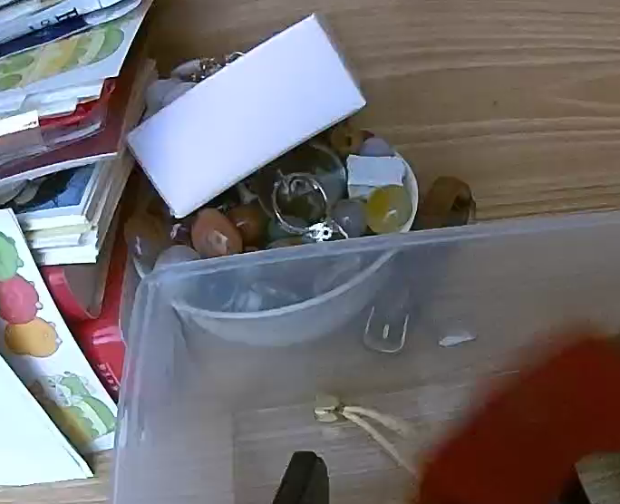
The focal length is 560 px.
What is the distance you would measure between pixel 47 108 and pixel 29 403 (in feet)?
0.323

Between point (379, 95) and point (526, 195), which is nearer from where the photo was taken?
point (379, 95)

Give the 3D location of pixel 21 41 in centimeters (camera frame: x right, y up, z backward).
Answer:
(-8.8, 6.4, -14.2)

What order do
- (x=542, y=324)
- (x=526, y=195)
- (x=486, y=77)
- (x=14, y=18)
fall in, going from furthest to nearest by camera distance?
(x=526, y=195), (x=486, y=77), (x=542, y=324), (x=14, y=18)

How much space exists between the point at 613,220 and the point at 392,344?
0.291 ft

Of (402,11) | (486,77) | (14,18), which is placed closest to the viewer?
(14,18)

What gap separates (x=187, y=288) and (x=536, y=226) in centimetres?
10.3

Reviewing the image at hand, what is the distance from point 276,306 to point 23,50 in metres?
0.112

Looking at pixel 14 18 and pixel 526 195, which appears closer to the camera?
pixel 14 18

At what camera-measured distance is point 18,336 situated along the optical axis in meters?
0.161

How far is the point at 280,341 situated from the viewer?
19.0cm

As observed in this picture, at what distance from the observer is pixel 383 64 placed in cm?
23.3

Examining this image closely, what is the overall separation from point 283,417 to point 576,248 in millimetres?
120

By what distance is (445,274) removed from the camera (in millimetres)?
165

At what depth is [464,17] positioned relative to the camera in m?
0.220

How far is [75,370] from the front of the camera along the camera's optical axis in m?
0.174

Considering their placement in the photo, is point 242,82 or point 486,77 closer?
point 242,82

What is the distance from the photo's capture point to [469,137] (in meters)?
0.258

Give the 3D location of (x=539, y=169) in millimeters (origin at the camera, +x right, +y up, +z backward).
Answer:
(117, 46, -270)

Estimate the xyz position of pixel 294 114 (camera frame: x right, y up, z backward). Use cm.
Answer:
(-0.6, 4.2, -16.8)

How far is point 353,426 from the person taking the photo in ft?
0.640

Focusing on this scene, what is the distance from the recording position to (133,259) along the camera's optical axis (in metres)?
0.192

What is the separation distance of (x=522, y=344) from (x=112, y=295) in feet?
0.487
